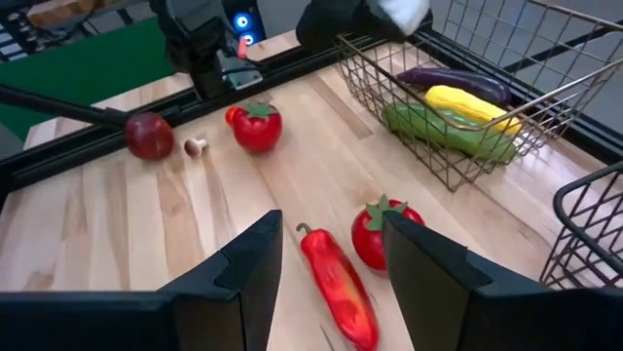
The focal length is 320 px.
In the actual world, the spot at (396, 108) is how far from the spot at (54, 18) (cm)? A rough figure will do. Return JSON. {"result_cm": 144}
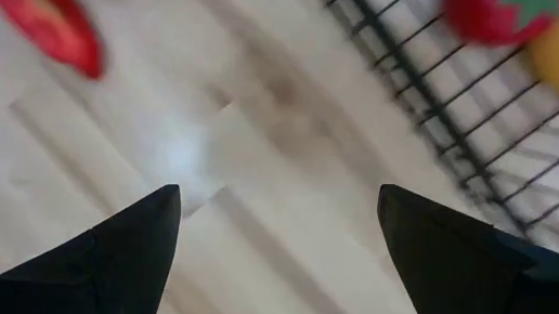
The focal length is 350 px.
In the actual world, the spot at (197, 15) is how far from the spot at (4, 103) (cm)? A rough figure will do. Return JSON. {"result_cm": 16}
